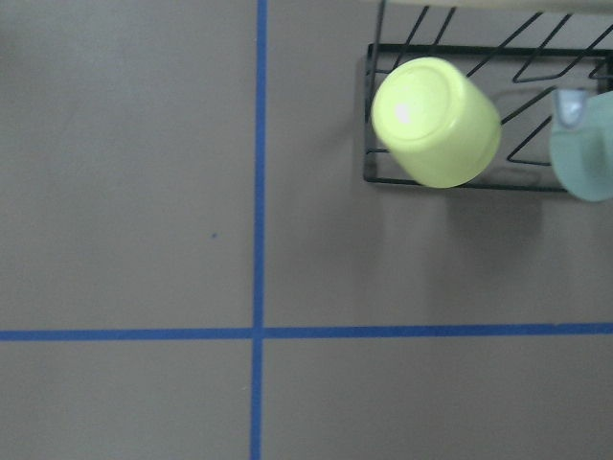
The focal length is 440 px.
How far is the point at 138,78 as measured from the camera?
0.463 meters

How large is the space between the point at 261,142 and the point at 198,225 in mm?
103

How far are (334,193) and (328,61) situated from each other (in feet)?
0.452

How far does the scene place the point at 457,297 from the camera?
414 mm

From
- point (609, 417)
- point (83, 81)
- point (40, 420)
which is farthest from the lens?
point (83, 81)

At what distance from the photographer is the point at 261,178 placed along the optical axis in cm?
43.6

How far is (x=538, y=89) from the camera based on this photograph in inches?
17.22

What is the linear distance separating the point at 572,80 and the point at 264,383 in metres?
0.418

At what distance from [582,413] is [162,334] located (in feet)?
1.275

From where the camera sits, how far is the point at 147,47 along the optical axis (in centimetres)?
46.9

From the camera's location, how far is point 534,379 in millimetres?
399

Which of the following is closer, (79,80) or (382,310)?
(382,310)

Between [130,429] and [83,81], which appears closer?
[130,429]

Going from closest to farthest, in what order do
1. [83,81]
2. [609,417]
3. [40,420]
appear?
1. [609,417]
2. [40,420]
3. [83,81]

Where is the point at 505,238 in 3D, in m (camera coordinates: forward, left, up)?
(0.418, -0.187, -0.006)

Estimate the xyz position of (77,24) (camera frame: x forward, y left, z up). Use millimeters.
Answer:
(479, 248, 224)

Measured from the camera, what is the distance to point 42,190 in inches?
17.80

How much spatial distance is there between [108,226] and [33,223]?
0.261 feet

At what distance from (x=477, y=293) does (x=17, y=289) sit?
1.461 feet

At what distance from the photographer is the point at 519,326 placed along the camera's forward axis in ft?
1.333

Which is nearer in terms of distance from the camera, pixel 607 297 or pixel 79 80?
pixel 607 297

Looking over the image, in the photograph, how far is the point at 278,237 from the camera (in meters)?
0.430

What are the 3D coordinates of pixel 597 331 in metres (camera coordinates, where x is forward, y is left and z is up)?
(0.402, -0.264, -0.090)
